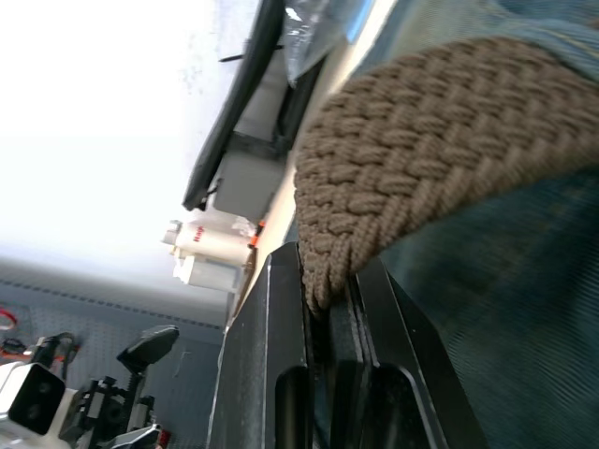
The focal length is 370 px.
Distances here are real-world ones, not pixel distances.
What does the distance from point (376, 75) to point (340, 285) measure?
0.04 meters

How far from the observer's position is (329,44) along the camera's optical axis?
512 millimetres

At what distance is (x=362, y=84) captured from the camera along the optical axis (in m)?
0.07

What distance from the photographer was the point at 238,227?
890 mm

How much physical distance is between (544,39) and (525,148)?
0.03 m

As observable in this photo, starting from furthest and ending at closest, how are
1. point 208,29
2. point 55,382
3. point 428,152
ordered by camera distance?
point 208,29
point 55,382
point 428,152

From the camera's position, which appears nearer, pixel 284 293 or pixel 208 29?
pixel 284 293

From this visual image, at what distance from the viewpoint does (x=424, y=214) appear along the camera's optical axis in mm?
60

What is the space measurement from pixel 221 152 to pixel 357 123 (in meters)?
0.72

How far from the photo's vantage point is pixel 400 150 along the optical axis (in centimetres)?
6.4

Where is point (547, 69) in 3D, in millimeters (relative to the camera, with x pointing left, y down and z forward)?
(-45, -28, 66)

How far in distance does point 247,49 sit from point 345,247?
1.869 ft

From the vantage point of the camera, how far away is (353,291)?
69mm

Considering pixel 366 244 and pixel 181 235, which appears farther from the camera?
pixel 181 235

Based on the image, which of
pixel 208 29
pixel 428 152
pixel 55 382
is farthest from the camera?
pixel 208 29

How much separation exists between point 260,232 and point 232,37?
1.380ft

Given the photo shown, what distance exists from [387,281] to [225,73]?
2.613 ft

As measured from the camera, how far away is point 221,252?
908 millimetres

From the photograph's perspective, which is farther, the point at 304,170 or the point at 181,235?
the point at 181,235

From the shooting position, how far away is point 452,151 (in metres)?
0.06

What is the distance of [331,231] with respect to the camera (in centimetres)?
6.6

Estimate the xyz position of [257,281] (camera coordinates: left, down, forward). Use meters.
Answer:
(0.008, 0.011, 0.071)

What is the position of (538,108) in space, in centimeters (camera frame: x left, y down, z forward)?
(-4.2, -2.0, 6.3)
